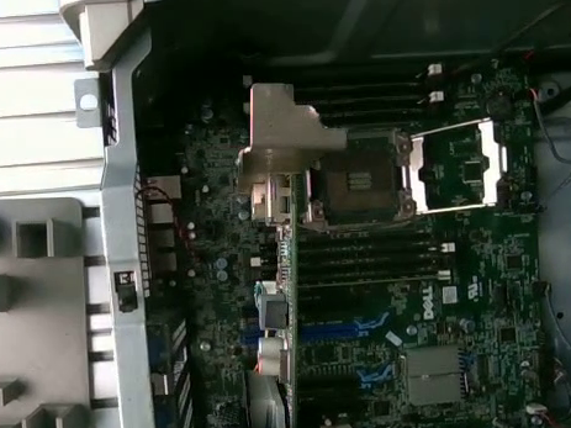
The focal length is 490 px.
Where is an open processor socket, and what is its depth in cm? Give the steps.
Location: (379, 176)
Edges: (307, 183), (402, 176)
Size in pixels = sqrt((402 - 307)^2 + (183 - 176)^2) = 95 px
Physical size: about 7.5 cm
Depth = focal length * physical size / size in pixels = 490 * 7.5 / 95 = 38.7 cm
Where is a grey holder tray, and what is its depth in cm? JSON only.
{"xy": [35, 313], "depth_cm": 39.6}
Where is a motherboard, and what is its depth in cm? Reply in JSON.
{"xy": [465, 275], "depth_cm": 38.6}
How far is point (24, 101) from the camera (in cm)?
39.3
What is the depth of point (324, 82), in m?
0.38
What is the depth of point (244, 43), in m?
0.34
